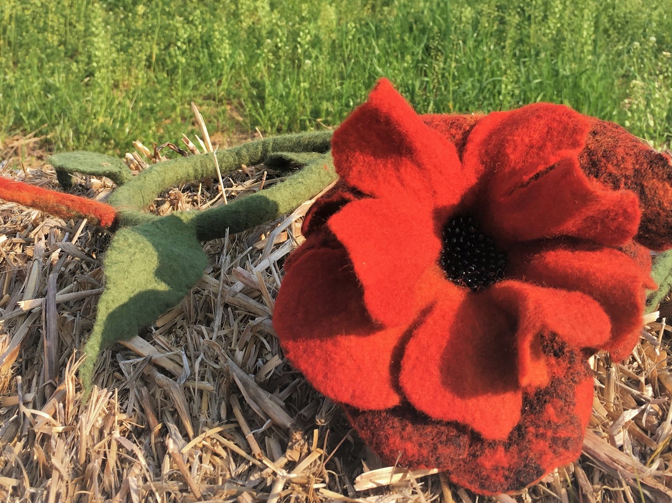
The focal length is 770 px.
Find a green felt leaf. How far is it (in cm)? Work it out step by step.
Location: (142, 280)
Edges: (78, 373), (193, 212)
Apparent span = sqrt((193 - 78)^2 + (373 - 212)^2) = 198 px
Physical span ≈ 9.5 cm
Distance = focal length * physical span / apparent span = 770 * 9.5 / 198 = 36.9 cm
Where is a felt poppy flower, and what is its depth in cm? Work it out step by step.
Location: (476, 281)
Edges: (353, 424), (615, 126)
Apparent span = sqrt((615 - 353)^2 + (424 - 126)^2) = 397 px
Physical span ≈ 16.6 cm
Distance = focal length * physical span / apparent span = 770 * 16.6 / 397 = 32.2 cm
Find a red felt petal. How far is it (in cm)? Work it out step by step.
Location: (486, 457)
Edges: (377, 452), (590, 415)
Apparent span = sqrt((590 - 377)^2 + (452 - 415)^2) = 216 px
Physical span ≈ 8.8 cm
Distance = focal length * physical span / apparent span = 770 * 8.8 / 216 = 31.4 cm
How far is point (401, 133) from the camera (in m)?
0.332
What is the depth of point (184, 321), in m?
0.405
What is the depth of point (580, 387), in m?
0.322
